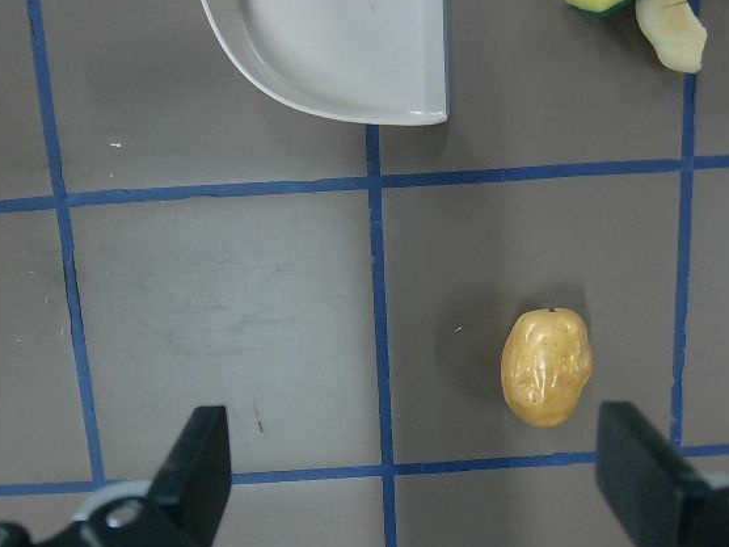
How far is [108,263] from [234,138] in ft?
0.455

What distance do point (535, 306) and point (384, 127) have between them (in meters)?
0.183

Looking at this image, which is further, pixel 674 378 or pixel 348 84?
pixel 674 378

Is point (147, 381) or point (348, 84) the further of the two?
point (147, 381)

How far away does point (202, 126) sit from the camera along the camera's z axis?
0.458m

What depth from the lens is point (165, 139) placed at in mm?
459

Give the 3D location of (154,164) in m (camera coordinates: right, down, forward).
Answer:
(-0.159, -0.082, 0.463)

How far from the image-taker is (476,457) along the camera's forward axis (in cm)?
51.0

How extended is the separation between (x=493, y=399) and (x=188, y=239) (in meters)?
0.275

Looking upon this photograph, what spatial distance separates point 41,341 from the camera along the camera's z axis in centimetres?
48.8

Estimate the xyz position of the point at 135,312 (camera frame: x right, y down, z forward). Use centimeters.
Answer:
(-18.0, 3.1, 48.4)

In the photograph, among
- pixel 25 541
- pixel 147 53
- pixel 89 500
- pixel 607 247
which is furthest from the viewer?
pixel 89 500

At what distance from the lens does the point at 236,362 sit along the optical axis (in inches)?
19.39

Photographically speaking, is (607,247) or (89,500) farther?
(89,500)

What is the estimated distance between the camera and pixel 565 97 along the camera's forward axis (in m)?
0.455

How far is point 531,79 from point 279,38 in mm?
188

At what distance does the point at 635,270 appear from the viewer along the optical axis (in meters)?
0.481

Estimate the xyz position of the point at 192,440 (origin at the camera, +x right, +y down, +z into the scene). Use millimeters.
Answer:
(-35, 33, 124)

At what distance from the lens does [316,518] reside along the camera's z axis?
0.519 m

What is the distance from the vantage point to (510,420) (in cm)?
50.4

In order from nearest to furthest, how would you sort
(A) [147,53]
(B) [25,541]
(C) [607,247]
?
1. (B) [25,541]
2. (A) [147,53]
3. (C) [607,247]

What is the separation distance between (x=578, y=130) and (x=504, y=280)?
12.6 cm

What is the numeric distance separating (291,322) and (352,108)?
171 millimetres
